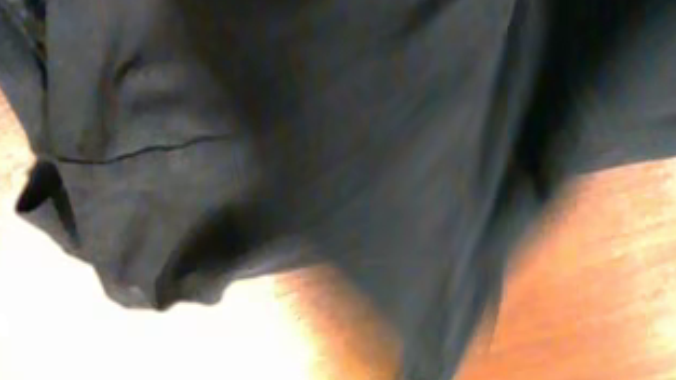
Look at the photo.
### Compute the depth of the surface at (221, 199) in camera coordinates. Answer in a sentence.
I'd estimate 23.1 cm.

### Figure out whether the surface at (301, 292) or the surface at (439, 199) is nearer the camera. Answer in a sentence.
Pretty sure it's the surface at (439, 199).

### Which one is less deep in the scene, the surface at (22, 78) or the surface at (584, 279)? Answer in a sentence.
The surface at (22, 78) sits closer.

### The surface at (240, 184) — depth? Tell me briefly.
Close to 22.8 cm.

